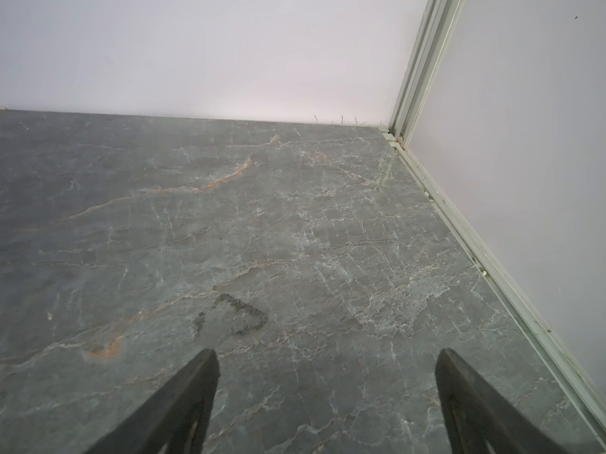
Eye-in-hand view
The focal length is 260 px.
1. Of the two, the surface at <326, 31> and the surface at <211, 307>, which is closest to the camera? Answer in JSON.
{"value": "surface at <211, 307>"}
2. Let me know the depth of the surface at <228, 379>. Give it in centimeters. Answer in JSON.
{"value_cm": 16.8}
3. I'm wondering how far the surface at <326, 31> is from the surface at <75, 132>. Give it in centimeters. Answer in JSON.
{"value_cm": 34.5}
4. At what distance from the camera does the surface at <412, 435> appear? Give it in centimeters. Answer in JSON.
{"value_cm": 15.3}
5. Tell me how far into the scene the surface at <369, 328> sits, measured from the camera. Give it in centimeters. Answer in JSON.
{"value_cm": 19.6}
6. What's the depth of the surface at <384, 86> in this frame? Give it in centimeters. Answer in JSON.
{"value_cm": 42.9}
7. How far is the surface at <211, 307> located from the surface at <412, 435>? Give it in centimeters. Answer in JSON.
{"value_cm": 15.4}
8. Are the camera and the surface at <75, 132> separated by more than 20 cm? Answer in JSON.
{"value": true}
